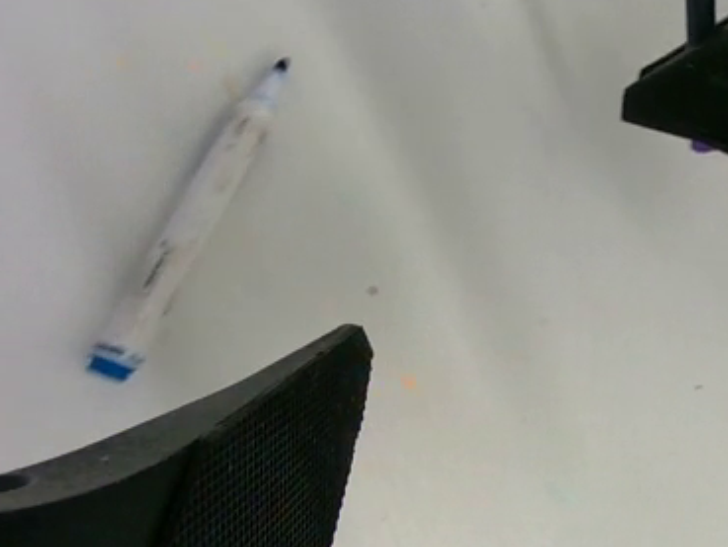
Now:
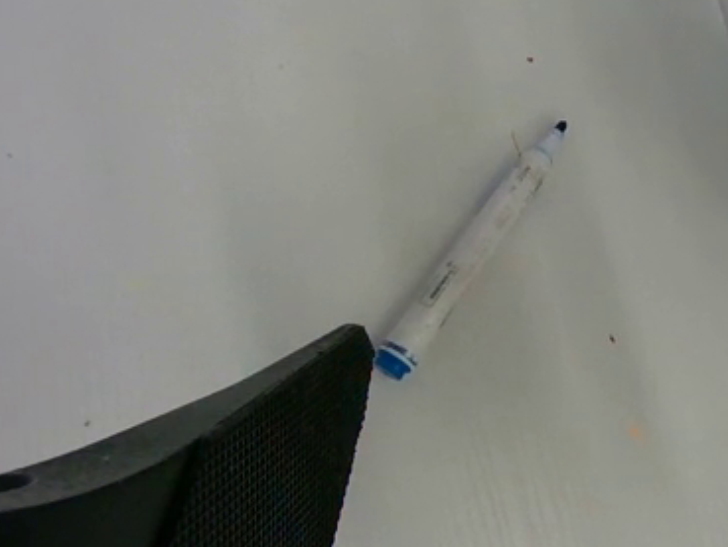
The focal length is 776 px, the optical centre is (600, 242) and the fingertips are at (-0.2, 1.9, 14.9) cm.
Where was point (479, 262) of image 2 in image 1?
[201, 235]
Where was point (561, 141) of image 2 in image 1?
[284, 81]
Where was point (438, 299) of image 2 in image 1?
[155, 286]
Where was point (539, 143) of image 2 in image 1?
[257, 87]
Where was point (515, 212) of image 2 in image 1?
[238, 172]
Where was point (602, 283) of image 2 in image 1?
[356, 231]
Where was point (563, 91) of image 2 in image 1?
[281, 22]
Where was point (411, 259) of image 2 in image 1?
[116, 241]
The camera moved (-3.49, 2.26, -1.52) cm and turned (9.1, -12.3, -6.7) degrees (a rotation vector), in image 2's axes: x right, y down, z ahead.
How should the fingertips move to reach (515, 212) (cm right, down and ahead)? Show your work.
Match in image 1: (238, 172)
Lens distortion: small
With the camera's turn undone = (238, 172) rotated by (-9.1, 12.3, 6.7) degrees = (429, 267)
Disparity in x = 429 - 515 = -86 px
Pixels from centre = 429 - 600 = -171 px
Depth = (focal length × move right - pixels from centre × move ahead) / disparity = (776 × (-3.49) - (-171) × (-1.52)) / (-86) = (-2708.24 - 259.92) / (-86) = -2968.16 / (-86) = 34.5 cm
Right of the camera = (x - centre x) × depth / focal length = (515 - 600) × 34.5 / 776 = -3.8 cm
Down from the camera = (y - centre y) × depth / focal length = (212 - 242) × 34.5 / 776 = -1.3 cm
Offset = (right, down, depth) - fingertips = (-3.8, -1.3, 34.5) - (-0.2, 1.9, 14.9) = (-3.6, -3.2, 19.6) cm
Is that point where the fingertips would close? no
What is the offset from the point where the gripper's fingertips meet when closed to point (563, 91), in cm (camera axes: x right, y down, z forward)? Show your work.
Match in image 1: (281, 22)
Lens distortion: small
With the camera's turn undone = (281, 22) rotated by (-9.1, 12.3, 6.7) degrees = (487, 136)
Disparity in x = 487 - 563 = -76 px
Pixels from centre = 487 - 600 = -113 px
Depth = (focal length × move right - pixels from centre × move ahead) / disparity = (776 × (-3.49) - (-113) × (-1.52)) / (-76) = (-2708.24 - 171.76) / (-76) = -2880 / (-76) = 37.9 cm
Right of the camera = (x - centre x) × depth / focal length = (563 - 600) × 37.9 / 776 = -1.8 cm
Down from the camera = (y - centre y) × depth / focal length = (91 - 242) × 37.9 / 776 = -7.4 cm
Offset = (right, down, depth) - fingertips = (-1.8, -7.4, 37.9) - (-0.2, 1.9, 14.9) = (-1.6, -9.3, 23.0) cm
Is that point where the fingertips would close? no
